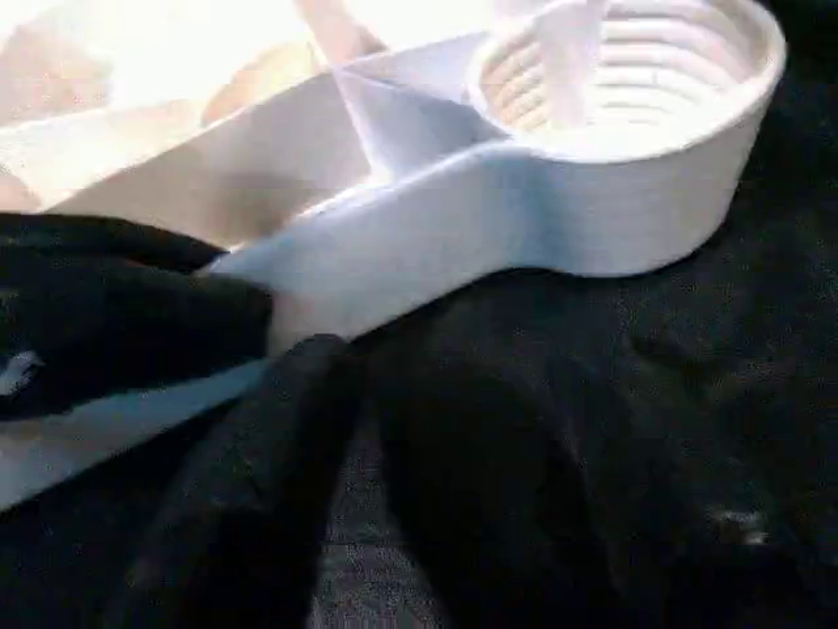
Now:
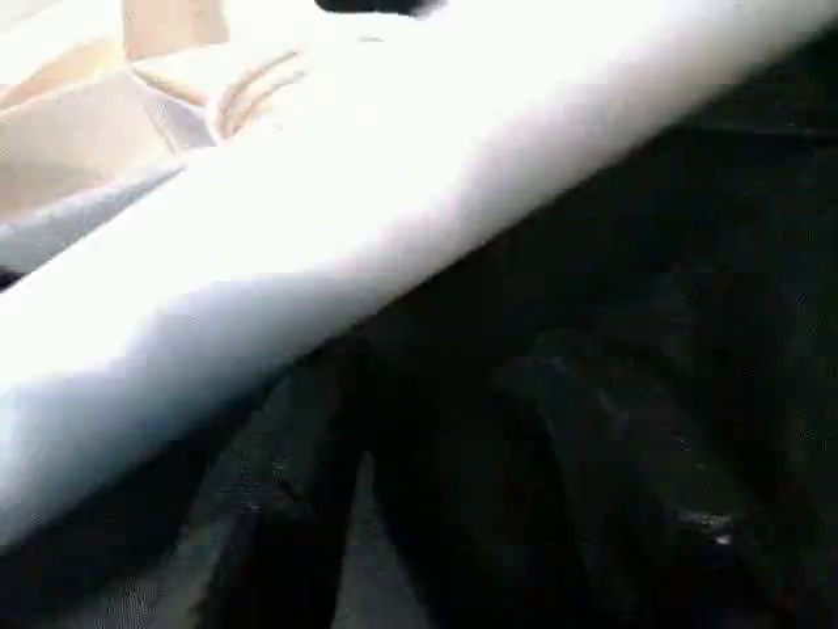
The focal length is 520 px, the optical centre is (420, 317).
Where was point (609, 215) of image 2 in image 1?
out of view
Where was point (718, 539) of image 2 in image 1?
on the gripper
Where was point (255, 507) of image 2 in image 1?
on the gripper
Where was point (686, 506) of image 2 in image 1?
on the gripper
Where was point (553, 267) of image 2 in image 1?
out of view
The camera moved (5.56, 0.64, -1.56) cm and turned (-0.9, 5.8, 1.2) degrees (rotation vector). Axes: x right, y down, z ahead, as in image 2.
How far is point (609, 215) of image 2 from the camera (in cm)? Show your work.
Same point in image 1: out of view, so can't triangulate
Estimated depth ≈ 13.1 cm
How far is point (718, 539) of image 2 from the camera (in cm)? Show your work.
Same point in image 1: it moves with the camera, so can't triangulate
Estimated depth ≈ 6.1 cm
